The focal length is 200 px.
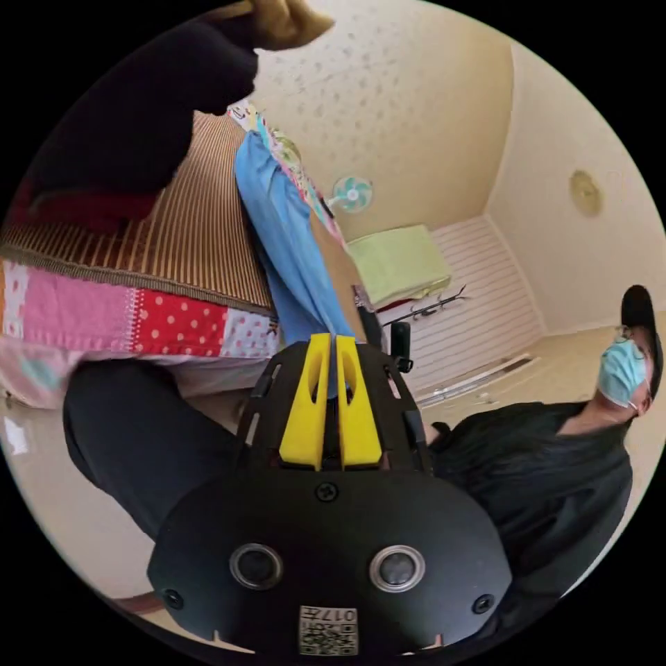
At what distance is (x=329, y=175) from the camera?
4.104ft

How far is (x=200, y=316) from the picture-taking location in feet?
0.682

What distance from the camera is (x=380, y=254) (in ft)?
7.114

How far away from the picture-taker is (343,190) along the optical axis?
49.50 inches

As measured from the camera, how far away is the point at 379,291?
2166mm

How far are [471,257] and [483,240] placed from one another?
375 millimetres

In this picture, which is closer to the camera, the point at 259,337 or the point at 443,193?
the point at 259,337

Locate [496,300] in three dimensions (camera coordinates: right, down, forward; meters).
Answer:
(2.183, -0.553, 2.115)

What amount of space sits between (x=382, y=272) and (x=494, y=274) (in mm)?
1680

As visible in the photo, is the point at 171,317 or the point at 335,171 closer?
the point at 171,317

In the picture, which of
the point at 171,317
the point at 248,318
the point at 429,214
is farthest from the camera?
the point at 429,214

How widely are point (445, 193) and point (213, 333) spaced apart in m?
2.611

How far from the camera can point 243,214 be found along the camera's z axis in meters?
0.311

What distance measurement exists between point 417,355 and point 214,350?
8.372 ft

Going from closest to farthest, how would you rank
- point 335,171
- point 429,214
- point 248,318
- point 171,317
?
point 171,317 → point 248,318 → point 335,171 → point 429,214

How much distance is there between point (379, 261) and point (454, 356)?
1561mm

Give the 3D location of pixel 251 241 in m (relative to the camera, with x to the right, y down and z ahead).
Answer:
(-0.159, -0.186, 0.319)

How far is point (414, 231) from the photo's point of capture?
6.917ft

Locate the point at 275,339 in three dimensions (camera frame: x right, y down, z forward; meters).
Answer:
(-0.105, -0.002, 0.325)

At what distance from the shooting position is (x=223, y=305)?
23.5cm

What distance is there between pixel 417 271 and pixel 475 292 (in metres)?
0.939

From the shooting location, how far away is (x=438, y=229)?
2316 mm

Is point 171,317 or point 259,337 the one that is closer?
point 171,317
